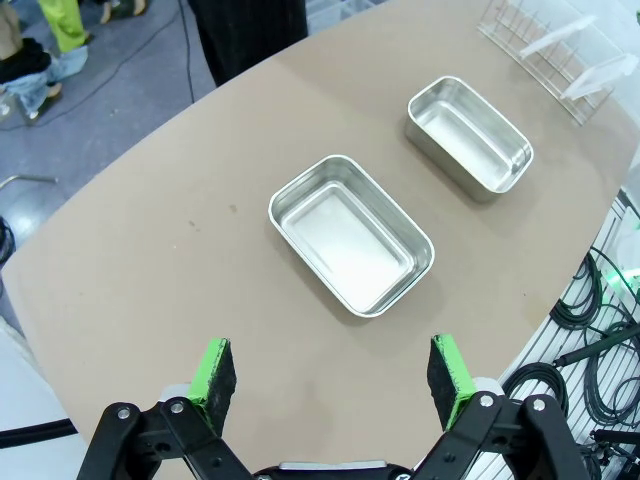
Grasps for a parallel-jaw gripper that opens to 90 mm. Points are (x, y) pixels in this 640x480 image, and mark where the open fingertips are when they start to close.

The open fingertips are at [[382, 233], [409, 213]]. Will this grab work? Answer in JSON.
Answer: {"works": true}

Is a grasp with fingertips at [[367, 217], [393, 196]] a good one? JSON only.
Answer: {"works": true}

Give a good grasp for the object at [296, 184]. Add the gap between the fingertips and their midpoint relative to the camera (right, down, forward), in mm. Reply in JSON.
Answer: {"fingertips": [[371, 223], [391, 192]], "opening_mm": 52, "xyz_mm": [78, -48, 452]}

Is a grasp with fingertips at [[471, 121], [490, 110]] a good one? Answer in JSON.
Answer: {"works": true}

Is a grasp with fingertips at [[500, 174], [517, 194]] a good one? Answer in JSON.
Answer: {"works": true}

